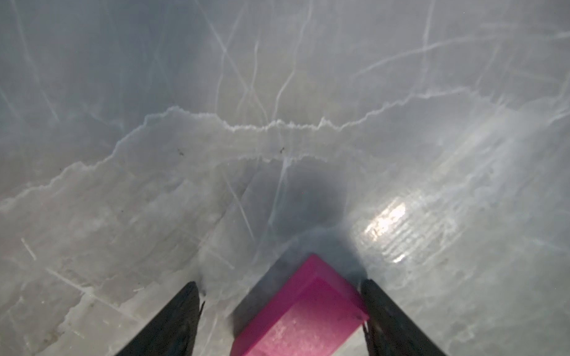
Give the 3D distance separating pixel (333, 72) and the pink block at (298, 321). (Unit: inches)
3.8 in
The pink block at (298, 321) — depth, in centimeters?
8.9 cm
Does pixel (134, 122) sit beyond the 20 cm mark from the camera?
no
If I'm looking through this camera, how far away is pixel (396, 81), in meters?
0.081 m
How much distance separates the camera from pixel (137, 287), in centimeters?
10.1 cm
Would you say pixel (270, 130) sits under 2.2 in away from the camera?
no
